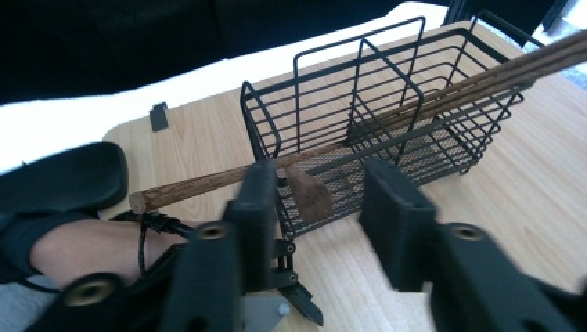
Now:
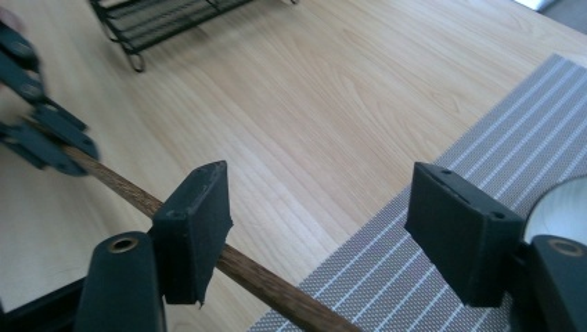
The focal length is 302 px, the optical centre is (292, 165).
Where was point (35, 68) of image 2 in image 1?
moved
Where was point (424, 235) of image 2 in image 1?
on the gripper
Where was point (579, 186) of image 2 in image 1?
out of view
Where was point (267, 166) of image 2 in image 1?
out of view
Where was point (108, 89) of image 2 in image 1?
hidden
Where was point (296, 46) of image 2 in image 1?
hidden
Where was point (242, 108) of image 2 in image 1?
out of view
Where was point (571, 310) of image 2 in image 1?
on the gripper
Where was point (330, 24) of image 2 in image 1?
[507, 216]
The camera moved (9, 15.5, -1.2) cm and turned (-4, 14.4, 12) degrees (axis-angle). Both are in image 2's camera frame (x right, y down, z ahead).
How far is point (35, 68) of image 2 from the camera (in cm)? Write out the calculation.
In image 1: it moved, so can't triangulate
Depth ≈ 16.3 cm
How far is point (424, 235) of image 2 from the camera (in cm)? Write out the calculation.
In image 1: it moves with the camera, so can't triangulate
Depth ≈ 9.2 cm
